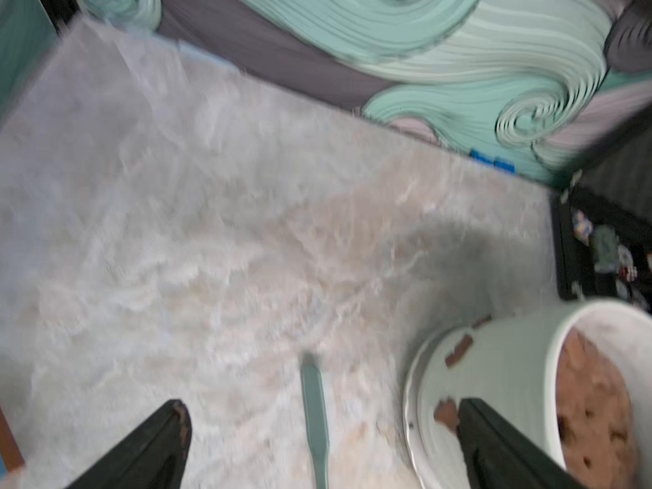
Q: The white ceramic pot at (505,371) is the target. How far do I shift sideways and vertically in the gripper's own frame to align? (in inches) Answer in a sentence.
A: Move the gripper 5.6 inches to the right and 3.6 inches down.
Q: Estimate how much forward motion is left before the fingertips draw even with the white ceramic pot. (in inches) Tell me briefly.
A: 3.8 inches ahead.
